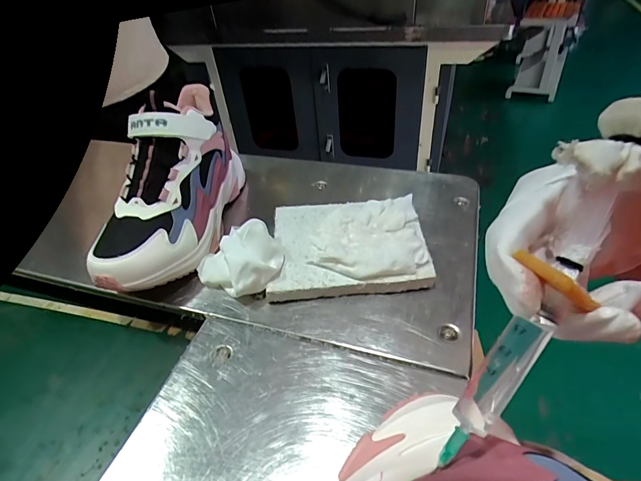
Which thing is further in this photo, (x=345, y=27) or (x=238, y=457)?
(x=345, y=27)

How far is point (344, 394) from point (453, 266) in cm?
17.3

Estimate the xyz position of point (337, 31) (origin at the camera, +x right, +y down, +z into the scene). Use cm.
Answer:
(6.3, -77.2, 140.9)

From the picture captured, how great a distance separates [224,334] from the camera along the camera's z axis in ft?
1.119

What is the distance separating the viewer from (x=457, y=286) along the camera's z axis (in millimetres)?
364

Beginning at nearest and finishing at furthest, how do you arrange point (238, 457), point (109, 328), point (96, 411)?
point (238, 457) < point (96, 411) < point (109, 328)

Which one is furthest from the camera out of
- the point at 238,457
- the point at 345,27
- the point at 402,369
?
the point at 345,27

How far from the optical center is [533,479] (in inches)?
6.13

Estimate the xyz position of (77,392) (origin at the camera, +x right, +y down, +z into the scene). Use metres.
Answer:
(-0.223, 0.140, 0.350)

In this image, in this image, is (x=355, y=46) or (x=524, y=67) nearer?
(x=355, y=46)

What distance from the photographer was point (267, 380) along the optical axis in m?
0.305

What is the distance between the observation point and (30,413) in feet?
1.110

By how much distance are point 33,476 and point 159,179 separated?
0.898 ft

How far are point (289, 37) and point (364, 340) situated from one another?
1.335 meters

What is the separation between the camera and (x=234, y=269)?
0.350 meters

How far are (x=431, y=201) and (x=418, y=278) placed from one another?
153mm

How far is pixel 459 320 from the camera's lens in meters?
0.334

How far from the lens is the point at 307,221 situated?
0.430 m

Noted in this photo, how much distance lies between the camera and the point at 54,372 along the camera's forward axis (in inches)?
14.58

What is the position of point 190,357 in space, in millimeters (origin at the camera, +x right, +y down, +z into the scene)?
(-112, 101, 327)

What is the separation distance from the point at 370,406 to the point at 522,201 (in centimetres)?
18.1

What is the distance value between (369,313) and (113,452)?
0.240 metres
